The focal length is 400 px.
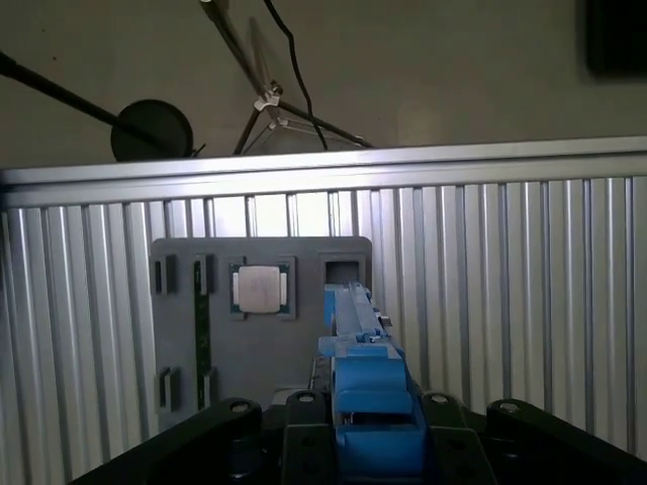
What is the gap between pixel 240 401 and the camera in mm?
110

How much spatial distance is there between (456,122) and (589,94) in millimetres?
402

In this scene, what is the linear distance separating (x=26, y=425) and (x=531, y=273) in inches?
19.93

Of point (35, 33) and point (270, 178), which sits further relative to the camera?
point (35, 33)

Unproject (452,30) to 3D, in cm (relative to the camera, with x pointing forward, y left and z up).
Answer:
(115.8, -37.8, 63.5)

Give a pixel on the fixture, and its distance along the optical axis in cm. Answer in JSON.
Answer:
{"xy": [258, 345], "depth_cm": 37.4}

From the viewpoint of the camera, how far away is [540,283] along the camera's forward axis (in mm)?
379

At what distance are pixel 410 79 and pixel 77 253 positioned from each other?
1.044 meters

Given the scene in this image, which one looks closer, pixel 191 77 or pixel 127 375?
pixel 127 375

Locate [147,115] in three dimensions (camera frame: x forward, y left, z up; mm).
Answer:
(1116, 493, 372)

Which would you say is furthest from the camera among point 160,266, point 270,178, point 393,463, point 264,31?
point 264,31

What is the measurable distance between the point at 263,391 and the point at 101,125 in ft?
3.626

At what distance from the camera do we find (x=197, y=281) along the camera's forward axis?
0.351 metres

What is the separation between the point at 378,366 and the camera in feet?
0.377

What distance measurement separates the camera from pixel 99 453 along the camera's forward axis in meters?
0.382

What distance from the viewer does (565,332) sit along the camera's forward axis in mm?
381

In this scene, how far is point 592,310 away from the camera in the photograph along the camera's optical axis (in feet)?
1.246

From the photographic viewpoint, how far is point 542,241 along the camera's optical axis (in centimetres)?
38.1
